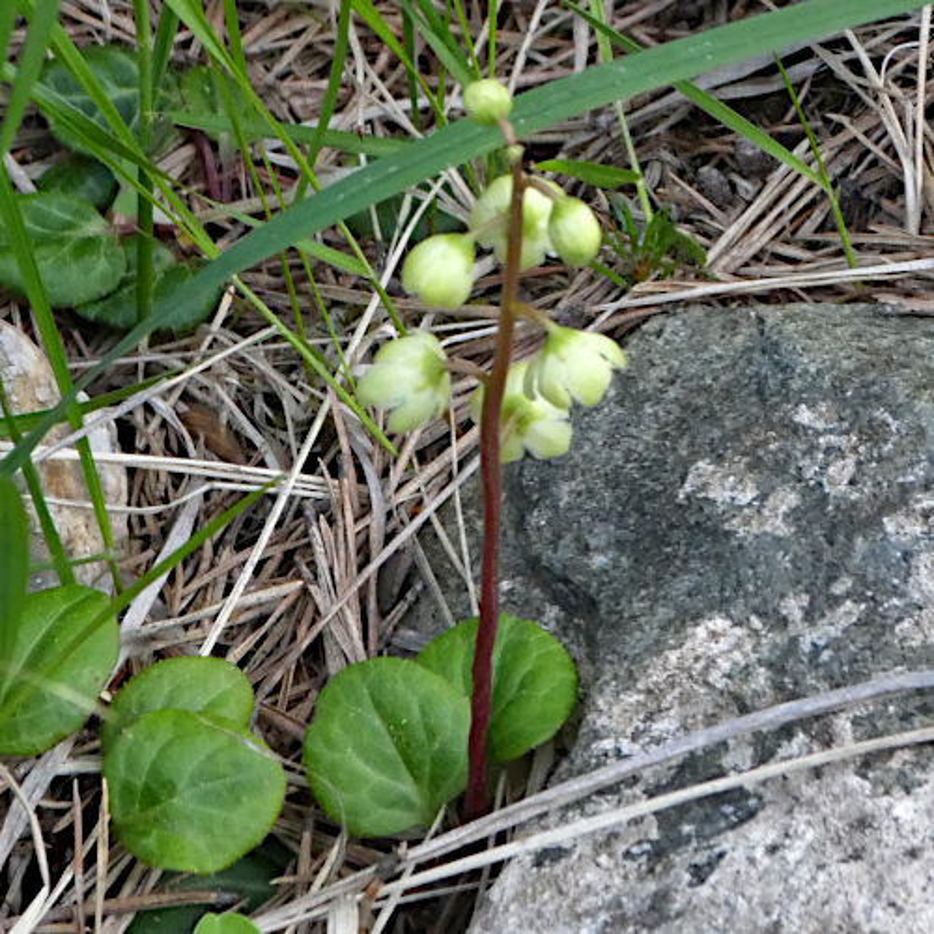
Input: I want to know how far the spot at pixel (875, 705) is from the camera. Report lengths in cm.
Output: Depth: 29.6 centimetres.
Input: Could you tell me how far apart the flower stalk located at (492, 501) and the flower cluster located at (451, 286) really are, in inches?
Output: 1.4 inches or so.
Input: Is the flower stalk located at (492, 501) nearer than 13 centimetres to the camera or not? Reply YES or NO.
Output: NO
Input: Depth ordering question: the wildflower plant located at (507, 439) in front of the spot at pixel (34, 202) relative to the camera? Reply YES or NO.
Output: YES
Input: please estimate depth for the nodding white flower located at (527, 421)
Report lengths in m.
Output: I'd say 0.283 metres.
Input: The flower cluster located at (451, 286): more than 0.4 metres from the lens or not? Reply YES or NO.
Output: NO
